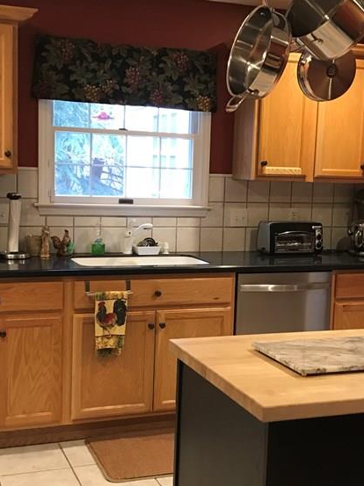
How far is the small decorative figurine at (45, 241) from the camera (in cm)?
402.8
